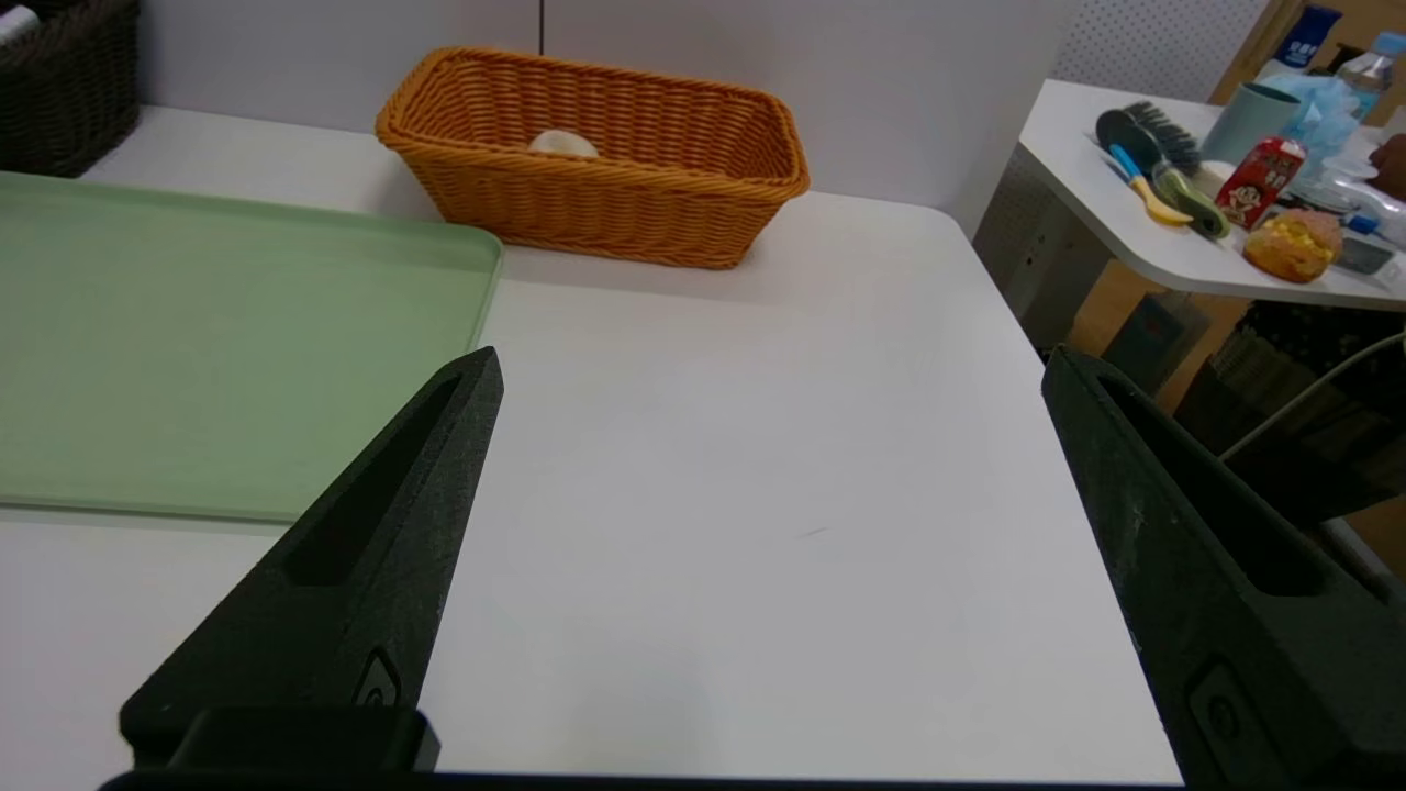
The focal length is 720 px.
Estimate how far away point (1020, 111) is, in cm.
64.6
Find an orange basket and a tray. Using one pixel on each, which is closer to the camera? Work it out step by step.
Orange basket: at (615, 198), depth ≈ 48.2 cm
Tray: at (221, 331), depth ≈ 40.7 cm
Depths: 40.7 < 48.2
Closer to the camera: tray
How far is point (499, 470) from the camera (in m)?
0.37
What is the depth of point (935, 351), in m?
0.51
